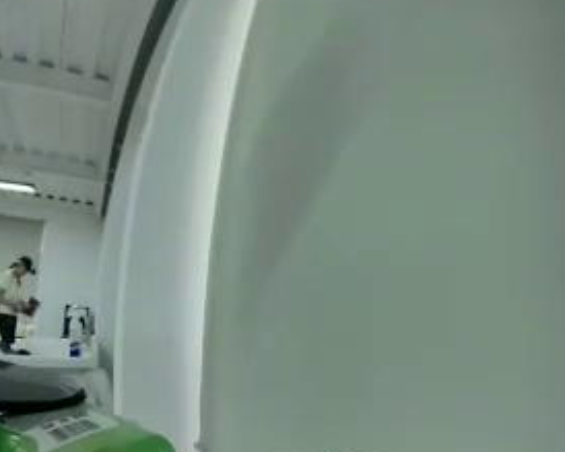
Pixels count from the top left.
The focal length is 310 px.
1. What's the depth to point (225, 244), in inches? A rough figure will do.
Approximately 26 in
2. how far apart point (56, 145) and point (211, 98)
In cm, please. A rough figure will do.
Approximately 362 cm
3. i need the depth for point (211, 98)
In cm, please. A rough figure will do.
Approximately 82 cm
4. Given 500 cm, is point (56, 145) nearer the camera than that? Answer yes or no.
Yes
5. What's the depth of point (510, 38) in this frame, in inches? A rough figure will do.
Approximately 9 in
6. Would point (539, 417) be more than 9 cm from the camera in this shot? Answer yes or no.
Yes
